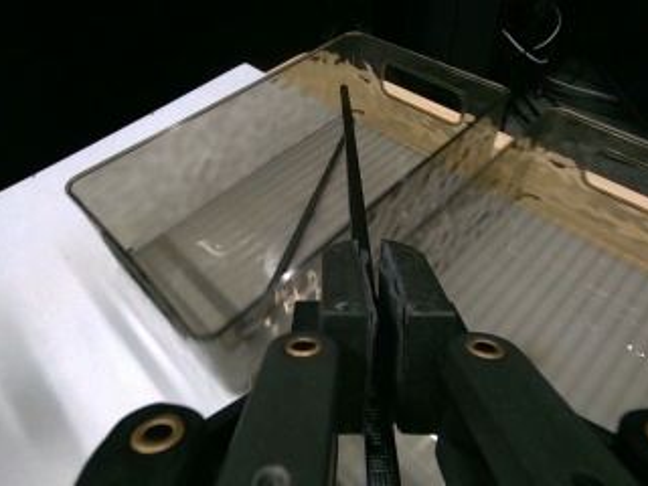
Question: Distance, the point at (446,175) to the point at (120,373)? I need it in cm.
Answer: About 24.5 centimeters.

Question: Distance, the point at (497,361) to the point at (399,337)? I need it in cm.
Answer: About 1.6 centimeters.

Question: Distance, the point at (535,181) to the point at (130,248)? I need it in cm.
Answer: About 30.5 centimeters.

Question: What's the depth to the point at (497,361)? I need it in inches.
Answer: About 2.6 inches.

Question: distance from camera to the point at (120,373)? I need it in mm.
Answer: About 272 millimeters.

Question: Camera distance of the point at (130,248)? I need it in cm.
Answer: About 33.1 centimeters.

